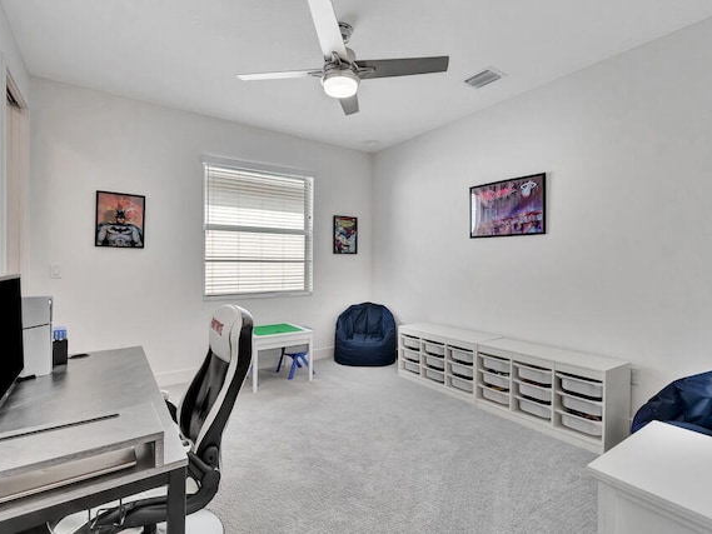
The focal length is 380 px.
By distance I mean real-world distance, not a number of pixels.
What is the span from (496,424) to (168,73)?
3884 mm

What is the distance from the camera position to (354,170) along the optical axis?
5.23 m

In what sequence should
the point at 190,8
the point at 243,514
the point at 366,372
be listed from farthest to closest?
the point at 366,372 > the point at 190,8 > the point at 243,514

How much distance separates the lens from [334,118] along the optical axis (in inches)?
160

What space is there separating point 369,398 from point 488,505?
167cm

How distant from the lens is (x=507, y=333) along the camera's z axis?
360 cm

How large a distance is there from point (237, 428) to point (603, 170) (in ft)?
11.2

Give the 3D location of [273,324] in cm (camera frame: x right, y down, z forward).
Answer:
(-97, 68, 451)

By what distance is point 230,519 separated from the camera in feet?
6.22

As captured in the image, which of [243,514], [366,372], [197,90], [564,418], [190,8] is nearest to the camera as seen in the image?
[243,514]

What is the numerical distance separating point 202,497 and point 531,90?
12.3 feet

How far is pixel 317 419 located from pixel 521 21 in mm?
3192

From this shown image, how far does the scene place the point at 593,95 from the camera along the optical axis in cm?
293

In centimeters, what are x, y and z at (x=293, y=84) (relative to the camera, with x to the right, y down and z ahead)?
(-53, -156, 327)

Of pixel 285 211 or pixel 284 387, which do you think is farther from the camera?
pixel 285 211

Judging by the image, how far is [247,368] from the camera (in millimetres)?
1501

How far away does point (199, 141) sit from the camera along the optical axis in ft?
13.2

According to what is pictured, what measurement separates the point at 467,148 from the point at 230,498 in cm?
364

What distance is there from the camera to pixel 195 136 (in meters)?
4.00

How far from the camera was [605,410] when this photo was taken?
8.27 ft

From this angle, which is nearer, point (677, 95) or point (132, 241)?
point (677, 95)

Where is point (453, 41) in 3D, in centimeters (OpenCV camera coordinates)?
(68, -157, 264)

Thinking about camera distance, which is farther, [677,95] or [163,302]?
[163,302]
